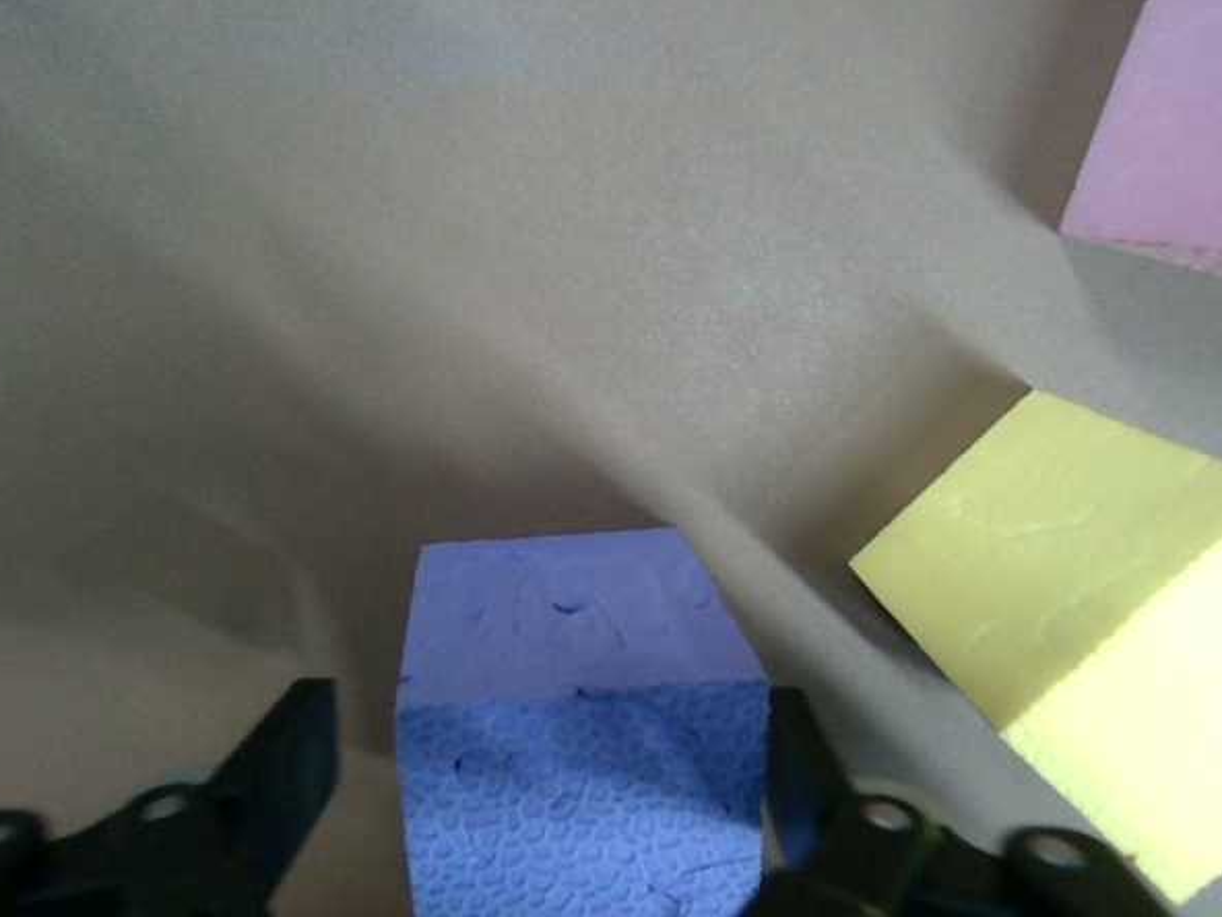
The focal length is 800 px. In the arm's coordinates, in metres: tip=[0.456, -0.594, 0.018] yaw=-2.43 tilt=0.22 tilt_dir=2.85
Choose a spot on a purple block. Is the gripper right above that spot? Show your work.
Purple block: pixel (583, 694)
Going straight down, the gripper lands at: (550, 732)
Error right in the picture ≈ 0.004 m
Error up in the picture ≈ 0.034 m
Picture right, in the arm's axes = (cos(yaw), sin(yaw)) = (cos(-2.43), sin(-2.43)) = (-0.757, -0.653)
Picture up, in the arm's axes = (-sin(yaw), cos(yaw)) = (0.653, -0.757)
Move = error right · picture right + error up · picture up = 0.004 · (-0.757, -0.653) + 0.034 · (0.653, -0.757) = (0.019, -0.028) m
New position = tip + move = (0.456, -0.594) + (0.019, -0.028) = (0.475, -0.622) m
Distance to move = √(0.019² + (-0.028)²) = 0.034 m
Lined up (within 0.02 m)? 0.034 ≥ 0.02, so no
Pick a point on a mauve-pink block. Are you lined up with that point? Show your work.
Mauve-pink block: pixel (1165, 184)
Going straight down, the gripper lands at: (550, 732)
Error right in the picture ≈ 0.118 m
Error up in the picture ≈ 0.107 m
Picture right, in the arm's axes = (cos(yaw), sin(yaw)) = (cos(-2.43), sin(-2.43)) = (-0.757, -0.653)
Picture up, in the arm's axes = (-sin(yaw), cos(yaw)) = (0.653, -0.757)
Move = error right · picture right + error up · picture up = 0.118 · (-0.757, -0.653) + 0.107 · (0.653, -0.757) = (-0.019, -0.158) m
New position = tip + move = (0.456, -0.594) + (-0.019, -0.158) = (0.437, -0.752) m
Distance to move = √((-0.019)² + (-0.158)²) = 0.159 m
Lined up (within 0.02 m)? 0.159 ≥ 0.02, so no
